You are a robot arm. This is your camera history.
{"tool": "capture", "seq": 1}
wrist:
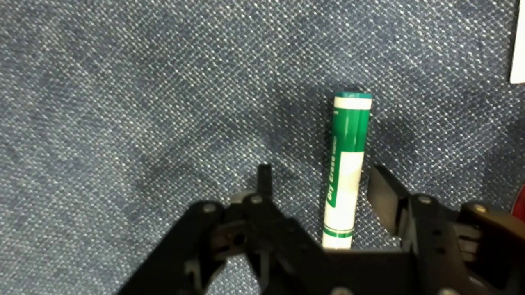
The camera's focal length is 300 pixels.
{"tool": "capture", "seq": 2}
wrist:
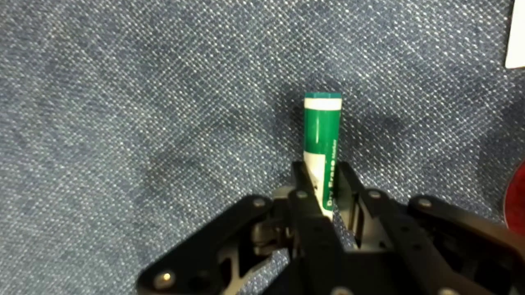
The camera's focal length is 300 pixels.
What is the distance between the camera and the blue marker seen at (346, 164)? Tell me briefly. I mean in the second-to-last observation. Roughly 16.3 cm from the viewpoint.
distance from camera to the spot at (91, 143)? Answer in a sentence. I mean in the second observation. Its depth is about 19.9 cm.
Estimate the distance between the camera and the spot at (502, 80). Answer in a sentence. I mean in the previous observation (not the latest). It's about 16.6 cm away.
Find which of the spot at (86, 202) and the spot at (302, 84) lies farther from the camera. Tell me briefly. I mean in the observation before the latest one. The spot at (86, 202), I'd say.
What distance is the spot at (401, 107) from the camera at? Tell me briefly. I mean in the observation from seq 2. 18.0 cm.
